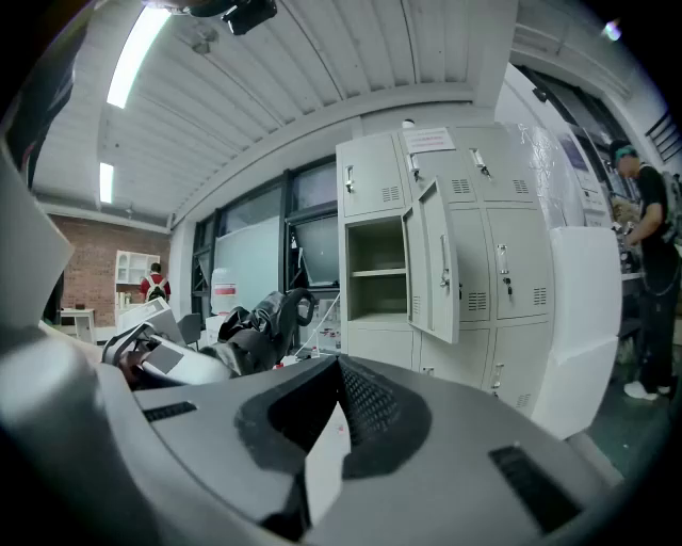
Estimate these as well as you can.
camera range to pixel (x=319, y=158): 5.6 ft
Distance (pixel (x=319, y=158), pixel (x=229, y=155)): 4.3 ft
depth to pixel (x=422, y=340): 1.7 ft
